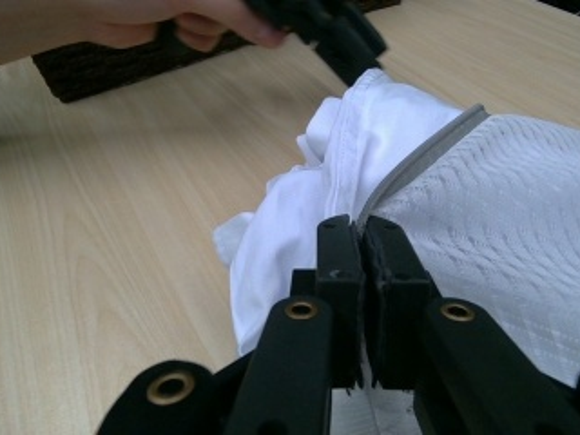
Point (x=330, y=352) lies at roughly 61 mm from the camera.
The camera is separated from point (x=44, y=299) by 226 mm.
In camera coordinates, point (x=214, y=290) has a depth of 220 mm.
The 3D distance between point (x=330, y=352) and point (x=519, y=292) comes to 153 mm.
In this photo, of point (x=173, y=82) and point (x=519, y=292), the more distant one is point (x=173, y=82).
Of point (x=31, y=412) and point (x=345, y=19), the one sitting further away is point (x=345, y=19).
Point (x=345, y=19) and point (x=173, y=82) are 189 mm apart.
